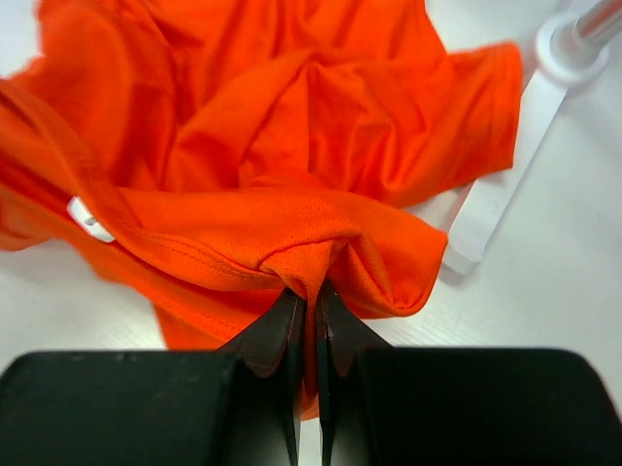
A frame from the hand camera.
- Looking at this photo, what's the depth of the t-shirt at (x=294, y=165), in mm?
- The depth is 263 mm.
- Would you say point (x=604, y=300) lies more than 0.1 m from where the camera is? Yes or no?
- yes
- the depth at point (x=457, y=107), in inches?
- Roughly 10.2 in.
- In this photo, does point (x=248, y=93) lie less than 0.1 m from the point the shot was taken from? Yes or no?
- no
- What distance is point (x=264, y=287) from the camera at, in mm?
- The depth is 134 mm.
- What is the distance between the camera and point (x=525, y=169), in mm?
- It's roughly 297 mm from the lens.
